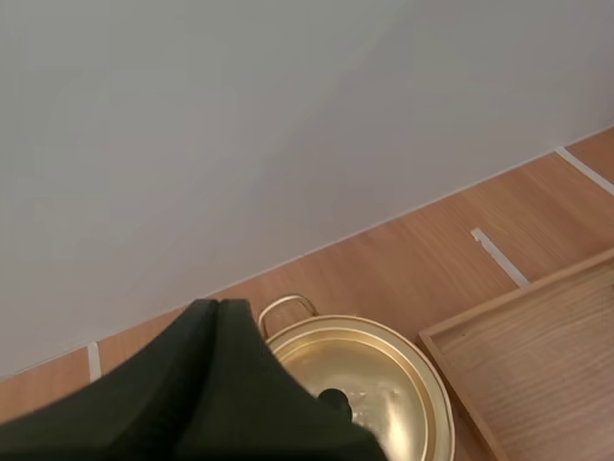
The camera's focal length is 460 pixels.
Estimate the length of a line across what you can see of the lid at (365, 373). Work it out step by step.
Physical span ≈ 14.7 cm
Edge pixels: (311, 319), (452, 459)
Span in pixels = √((452 − 311)² + (459 − 319)²) = 199 px
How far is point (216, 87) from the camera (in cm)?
34.7
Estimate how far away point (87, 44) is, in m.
0.291
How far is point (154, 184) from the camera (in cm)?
39.3
